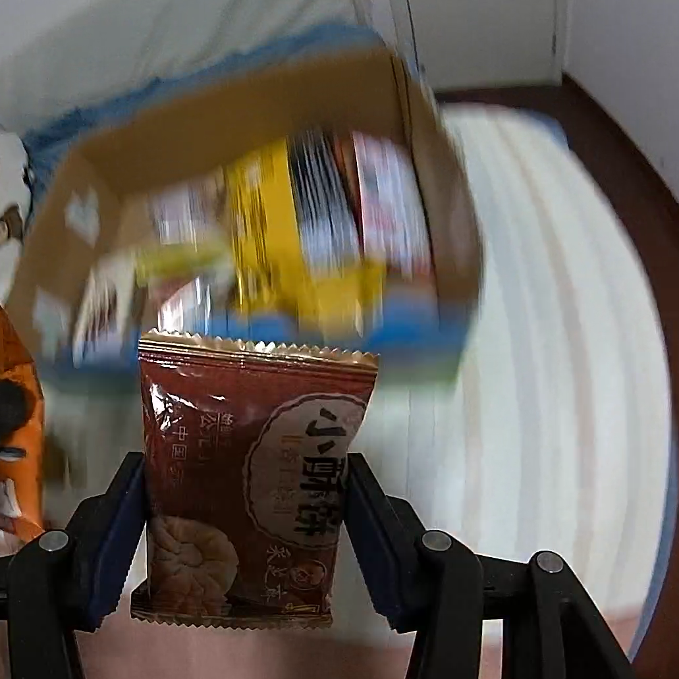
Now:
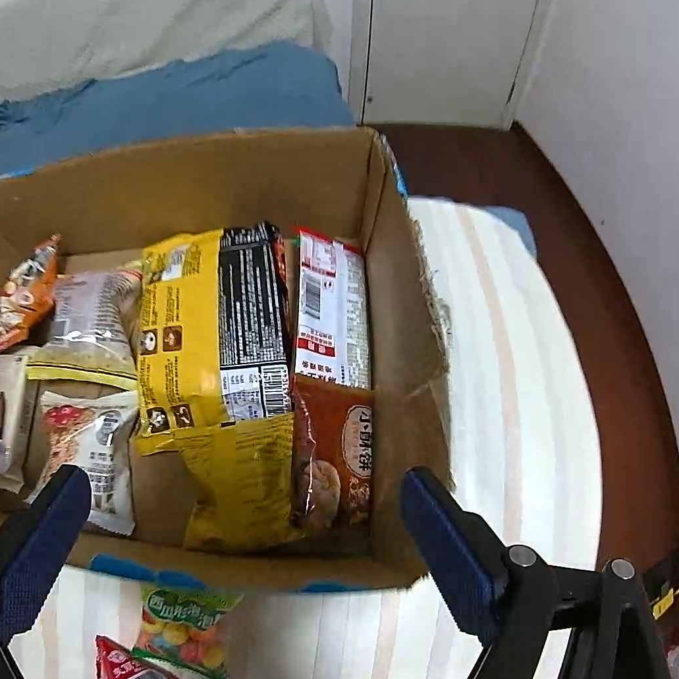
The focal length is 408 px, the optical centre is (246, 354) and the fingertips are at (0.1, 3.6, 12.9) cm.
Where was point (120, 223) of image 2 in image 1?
[205, 150]
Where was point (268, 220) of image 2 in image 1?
[324, 129]
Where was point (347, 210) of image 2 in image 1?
[389, 117]
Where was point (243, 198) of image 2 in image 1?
[302, 119]
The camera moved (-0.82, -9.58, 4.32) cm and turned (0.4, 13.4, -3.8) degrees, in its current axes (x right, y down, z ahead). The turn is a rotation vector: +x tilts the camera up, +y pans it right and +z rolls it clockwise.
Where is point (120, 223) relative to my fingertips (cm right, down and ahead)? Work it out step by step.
In image 1: (205, 150)
Lens distortion: too large to triangulate
Depth ≈ 30.9 cm
Right of the camera ≈ -10.2 cm
Down from the camera ≈ -10.7 cm
Offset = (right, down, depth) − fingertips = (-10.2, -10.7, 30.9) − (0.1, 3.6, 12.9) = (-10.3, -14.3, 18.0) cm
Is that point where the fingertips would close? no
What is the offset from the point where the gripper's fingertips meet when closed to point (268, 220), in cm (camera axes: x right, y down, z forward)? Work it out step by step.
In image 1: (324, 129)
Lens distortion: too large to triangulate
Depth ≈ 28.2 cm
Right of the camera ≈ 1.6 cm
Down from the camera ≈ -9.7 cm
Offset = (right, down, depth) − fingertips = (1.6, -9.7, 28.2) − (0.1, 3.6, 12.9) = (1.5, -13.3, 15.3) cm
Is that point where the fingertips would close? no
